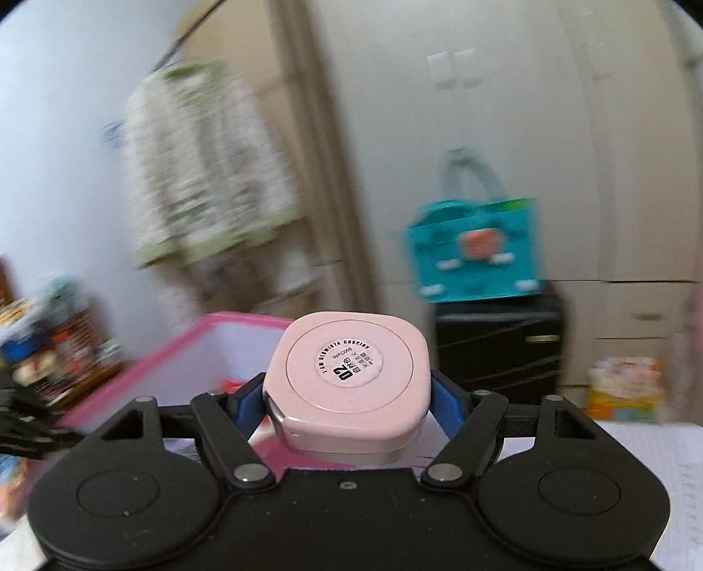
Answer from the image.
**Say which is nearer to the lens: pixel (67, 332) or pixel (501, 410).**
pixel (501, 410)

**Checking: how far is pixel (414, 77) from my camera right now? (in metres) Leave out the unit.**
0.713

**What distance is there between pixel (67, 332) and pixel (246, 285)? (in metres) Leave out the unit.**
0.857

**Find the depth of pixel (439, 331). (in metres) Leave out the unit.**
0.764

